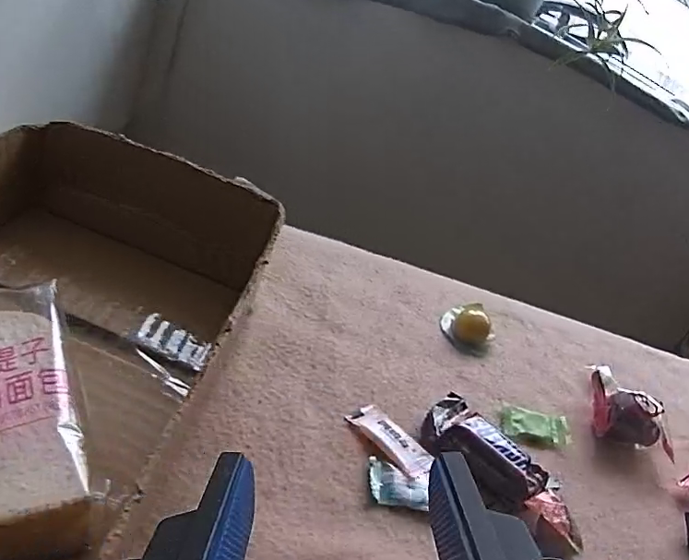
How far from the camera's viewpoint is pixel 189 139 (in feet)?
2.66

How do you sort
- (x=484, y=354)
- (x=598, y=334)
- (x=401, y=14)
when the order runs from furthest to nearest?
(x=401, y=14) > (x=598, y=334) > (x=484, y=354)

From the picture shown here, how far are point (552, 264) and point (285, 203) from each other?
459 millimetres

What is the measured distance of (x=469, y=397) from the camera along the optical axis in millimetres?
330

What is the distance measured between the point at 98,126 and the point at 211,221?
17.13 inches

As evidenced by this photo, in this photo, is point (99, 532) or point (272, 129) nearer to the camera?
point (99, 532)

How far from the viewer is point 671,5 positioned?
53.22 inches

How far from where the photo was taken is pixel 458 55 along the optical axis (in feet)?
2.43

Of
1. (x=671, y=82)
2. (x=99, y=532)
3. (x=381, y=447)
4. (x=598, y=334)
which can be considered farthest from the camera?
(x=671, y=82)

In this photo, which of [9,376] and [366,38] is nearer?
[9,376]

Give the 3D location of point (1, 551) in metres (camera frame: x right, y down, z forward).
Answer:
(-0.108, 0.083, 0.139)

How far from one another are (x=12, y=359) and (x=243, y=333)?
14.4 cm

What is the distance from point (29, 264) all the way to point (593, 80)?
77.6cm

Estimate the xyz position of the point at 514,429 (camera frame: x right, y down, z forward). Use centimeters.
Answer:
(10.1, 8.8, 31.8)

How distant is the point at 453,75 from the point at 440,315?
0.49 meters

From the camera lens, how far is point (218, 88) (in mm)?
769

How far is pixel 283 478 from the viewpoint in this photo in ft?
0.79

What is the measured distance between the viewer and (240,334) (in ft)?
1.00

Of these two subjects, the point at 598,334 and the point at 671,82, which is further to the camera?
the point at 671,82

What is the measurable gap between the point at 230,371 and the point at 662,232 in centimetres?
88.4

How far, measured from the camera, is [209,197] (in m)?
0.31

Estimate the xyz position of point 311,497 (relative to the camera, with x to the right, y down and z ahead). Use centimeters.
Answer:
(-1.5, 9.5, 23.5)

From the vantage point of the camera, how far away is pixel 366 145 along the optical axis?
81.6 centimetres
